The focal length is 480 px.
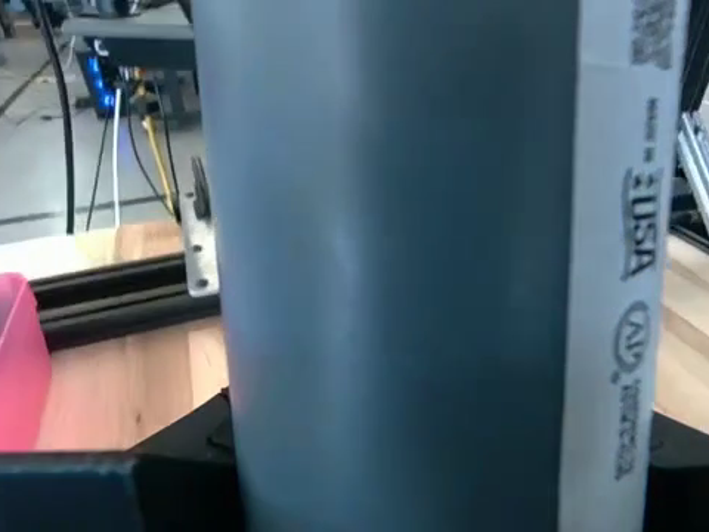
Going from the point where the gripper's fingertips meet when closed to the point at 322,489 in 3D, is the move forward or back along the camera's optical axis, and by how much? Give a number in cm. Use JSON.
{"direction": "back", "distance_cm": 5.7}

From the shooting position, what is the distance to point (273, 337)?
5.2cm

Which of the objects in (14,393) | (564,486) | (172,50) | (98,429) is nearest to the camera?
(564,486)

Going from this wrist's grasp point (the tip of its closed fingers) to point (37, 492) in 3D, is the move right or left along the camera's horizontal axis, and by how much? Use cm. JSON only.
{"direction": "left", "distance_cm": 3.6}

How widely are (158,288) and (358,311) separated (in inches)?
14.58

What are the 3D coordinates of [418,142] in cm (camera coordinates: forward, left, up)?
(4.3, -0.6, 1.1)

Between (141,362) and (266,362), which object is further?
(141,362)

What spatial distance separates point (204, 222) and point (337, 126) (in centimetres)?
43.3

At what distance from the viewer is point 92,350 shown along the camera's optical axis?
340 millimetres

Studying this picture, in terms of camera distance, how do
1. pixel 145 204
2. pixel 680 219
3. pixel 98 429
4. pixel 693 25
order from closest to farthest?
pixel 98 429, pixel 693 25, pixel 680 219, pixel 145 204

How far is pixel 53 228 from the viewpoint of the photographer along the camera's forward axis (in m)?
2.168

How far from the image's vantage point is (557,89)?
43 millimetres

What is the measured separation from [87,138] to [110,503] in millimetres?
3664

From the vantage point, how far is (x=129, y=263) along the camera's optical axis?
0.402 meters

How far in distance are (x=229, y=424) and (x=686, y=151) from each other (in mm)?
498

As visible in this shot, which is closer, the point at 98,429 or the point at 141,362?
the point at 98,429

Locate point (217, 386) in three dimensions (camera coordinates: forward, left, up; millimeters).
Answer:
(310, 88, -78)

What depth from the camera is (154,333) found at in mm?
355

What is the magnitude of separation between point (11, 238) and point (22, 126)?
5.648 feet

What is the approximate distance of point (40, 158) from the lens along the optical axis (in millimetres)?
2867

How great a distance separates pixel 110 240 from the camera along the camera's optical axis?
1.535ft

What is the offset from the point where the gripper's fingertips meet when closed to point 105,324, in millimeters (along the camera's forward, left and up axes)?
(238, 192, -22)

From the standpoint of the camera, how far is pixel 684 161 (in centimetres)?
43.0

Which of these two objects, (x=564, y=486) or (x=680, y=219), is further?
(x=680, y=219)

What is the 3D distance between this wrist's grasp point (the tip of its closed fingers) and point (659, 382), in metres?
0.273

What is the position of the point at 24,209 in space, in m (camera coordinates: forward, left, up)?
(2.346, 1.612, 0.278)

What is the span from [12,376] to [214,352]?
11.7 centimetres
